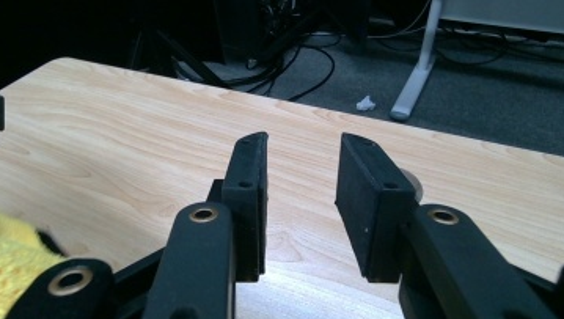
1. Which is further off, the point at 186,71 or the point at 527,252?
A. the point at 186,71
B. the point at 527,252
A
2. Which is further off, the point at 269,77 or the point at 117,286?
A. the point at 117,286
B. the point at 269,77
B
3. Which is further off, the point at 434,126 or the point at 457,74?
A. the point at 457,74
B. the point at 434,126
A
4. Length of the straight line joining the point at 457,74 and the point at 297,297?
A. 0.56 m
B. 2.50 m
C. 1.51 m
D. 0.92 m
C
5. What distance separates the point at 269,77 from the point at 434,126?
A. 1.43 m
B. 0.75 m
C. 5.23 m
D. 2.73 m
B
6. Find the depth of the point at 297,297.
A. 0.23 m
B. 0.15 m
A
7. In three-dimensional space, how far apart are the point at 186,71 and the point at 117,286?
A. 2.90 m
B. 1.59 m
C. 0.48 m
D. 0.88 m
B
